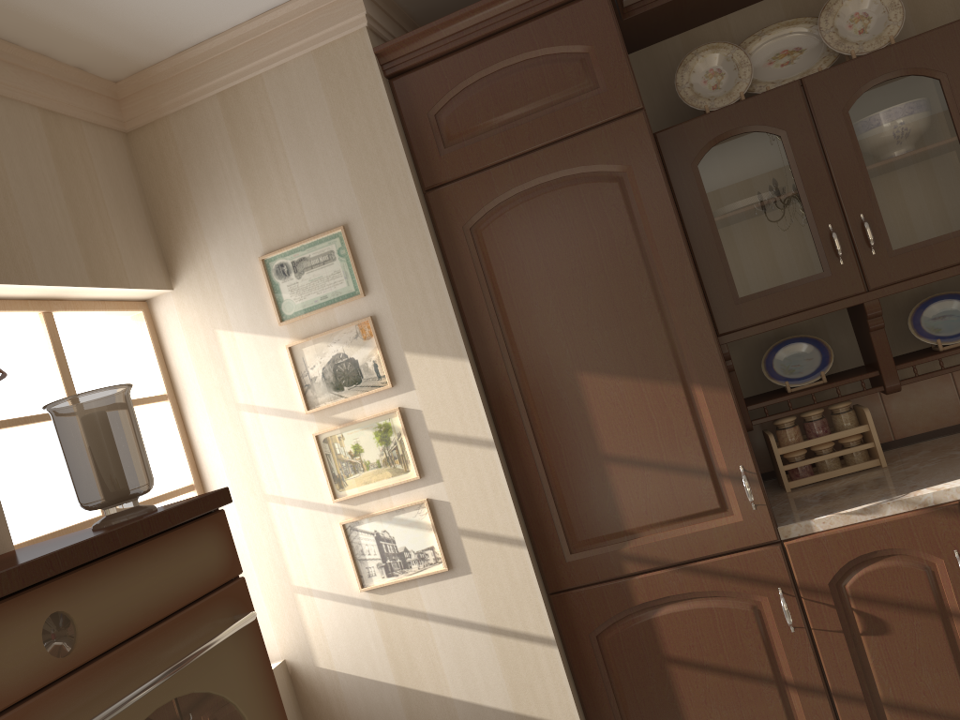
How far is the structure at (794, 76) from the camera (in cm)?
238.2
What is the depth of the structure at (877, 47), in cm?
227.5
